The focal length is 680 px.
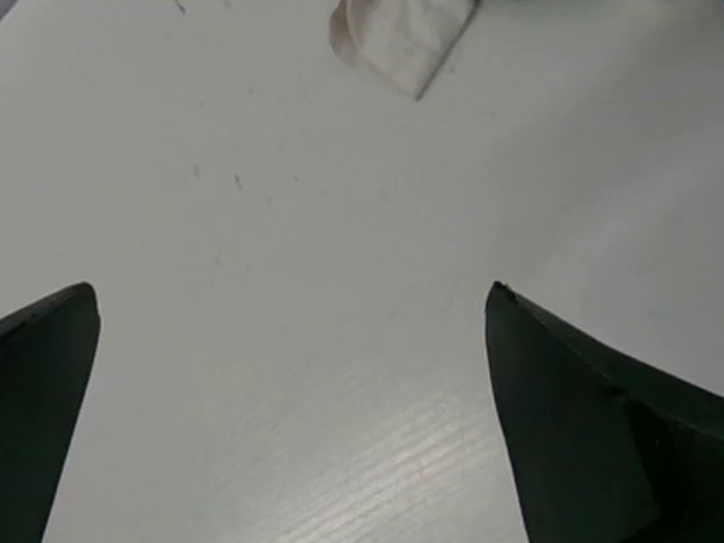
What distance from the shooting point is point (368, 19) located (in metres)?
0.38

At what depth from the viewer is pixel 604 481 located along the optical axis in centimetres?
9.3

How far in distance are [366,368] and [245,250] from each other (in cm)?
10.5

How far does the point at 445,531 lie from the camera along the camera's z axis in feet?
1.03

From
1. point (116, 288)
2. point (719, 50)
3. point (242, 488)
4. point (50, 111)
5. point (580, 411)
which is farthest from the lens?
point (50, 111)

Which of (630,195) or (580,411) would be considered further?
(630,195)

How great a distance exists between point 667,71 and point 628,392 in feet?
0.85

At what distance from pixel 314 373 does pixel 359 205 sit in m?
0.09

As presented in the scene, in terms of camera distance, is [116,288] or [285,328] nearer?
[285,328]

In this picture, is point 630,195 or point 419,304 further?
point 419,304

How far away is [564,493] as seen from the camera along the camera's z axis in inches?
4.24

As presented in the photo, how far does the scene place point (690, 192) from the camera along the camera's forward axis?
0.29m

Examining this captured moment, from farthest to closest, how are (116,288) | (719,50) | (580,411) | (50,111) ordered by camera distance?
(50,111), (116,288), (719,50), (580,411)

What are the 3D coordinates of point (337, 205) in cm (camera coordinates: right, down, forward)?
(-1.4, -3.6, 37.1)

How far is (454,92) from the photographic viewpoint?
0.35 metres

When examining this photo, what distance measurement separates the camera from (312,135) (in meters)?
0.39

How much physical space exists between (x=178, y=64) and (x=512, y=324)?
38.6 cm

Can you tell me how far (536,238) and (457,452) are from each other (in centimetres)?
10.4

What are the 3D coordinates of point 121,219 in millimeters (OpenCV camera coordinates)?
(-164, -35, 448)

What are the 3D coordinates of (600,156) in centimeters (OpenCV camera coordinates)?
(10.8, -5.3, 31.2)

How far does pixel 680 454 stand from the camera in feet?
0.24

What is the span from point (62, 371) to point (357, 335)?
23.0 centimetres

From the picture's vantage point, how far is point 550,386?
11.2 centimetres
